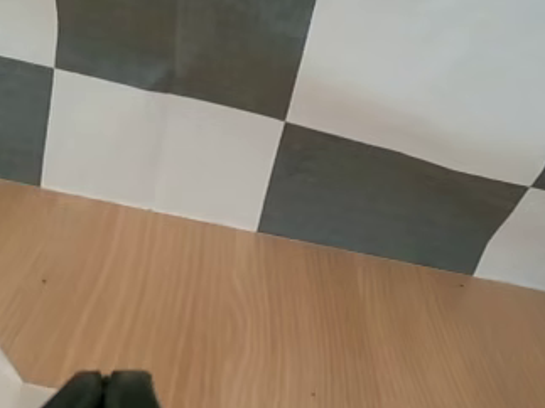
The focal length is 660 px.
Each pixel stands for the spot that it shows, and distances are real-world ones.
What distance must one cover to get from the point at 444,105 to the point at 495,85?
0.096ft

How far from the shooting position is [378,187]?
444mm

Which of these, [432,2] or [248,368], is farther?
[432,2]

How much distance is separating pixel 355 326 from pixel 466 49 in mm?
169

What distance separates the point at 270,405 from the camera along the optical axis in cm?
31.4

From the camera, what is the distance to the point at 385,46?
38.4 cm

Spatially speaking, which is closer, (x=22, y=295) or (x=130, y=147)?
(x=22, y=295)

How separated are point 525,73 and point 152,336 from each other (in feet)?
0.84

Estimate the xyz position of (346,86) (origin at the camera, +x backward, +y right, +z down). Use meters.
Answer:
(-0.400, 0.043, -0.070)

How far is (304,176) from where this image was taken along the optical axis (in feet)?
1.46

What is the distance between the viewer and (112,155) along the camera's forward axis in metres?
0.43

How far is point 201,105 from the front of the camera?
0.42 metres

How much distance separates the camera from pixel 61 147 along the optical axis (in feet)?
1.42

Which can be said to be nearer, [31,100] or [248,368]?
[248,368]

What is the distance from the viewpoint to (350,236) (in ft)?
1.52

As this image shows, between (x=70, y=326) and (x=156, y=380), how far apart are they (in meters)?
0.06

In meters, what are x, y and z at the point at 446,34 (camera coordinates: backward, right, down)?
(-0.380, 0.095, -0.094)

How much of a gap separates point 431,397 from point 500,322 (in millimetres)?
103

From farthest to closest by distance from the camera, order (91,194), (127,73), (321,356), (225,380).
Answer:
(91,194) > (127,73) > (321,356) > (225,380)

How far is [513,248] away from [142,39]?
0.28 meters

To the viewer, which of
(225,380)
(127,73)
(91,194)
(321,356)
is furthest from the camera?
(91,194)

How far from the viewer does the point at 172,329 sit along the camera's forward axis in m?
0.34

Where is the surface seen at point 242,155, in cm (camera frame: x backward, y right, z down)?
(-43.6, -2.1, -3.2)
